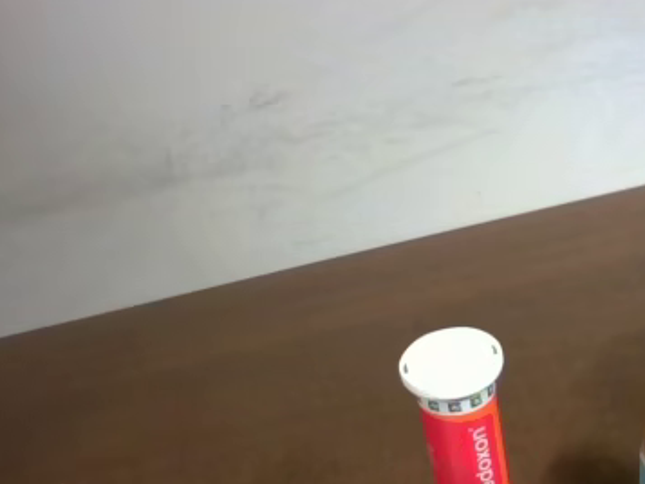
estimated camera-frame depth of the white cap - 18 centimetres
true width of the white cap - 3 centimetres
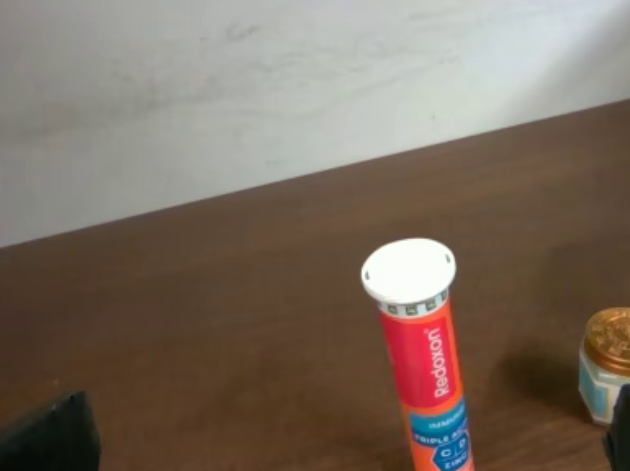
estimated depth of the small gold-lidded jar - 24 centimetres
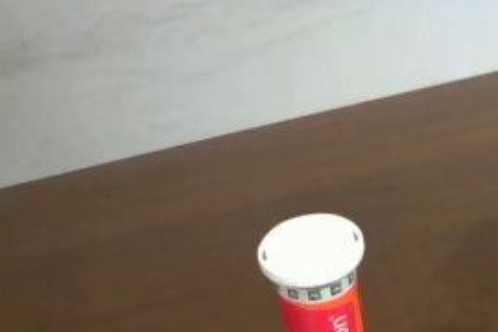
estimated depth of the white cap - 18 centimetres
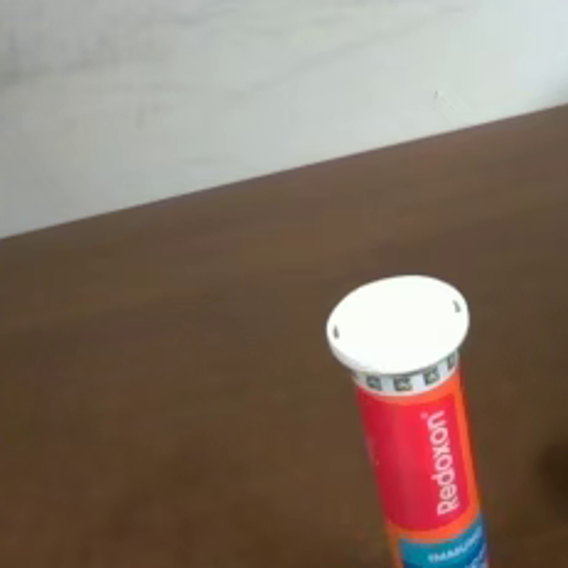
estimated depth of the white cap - 18 centimetres
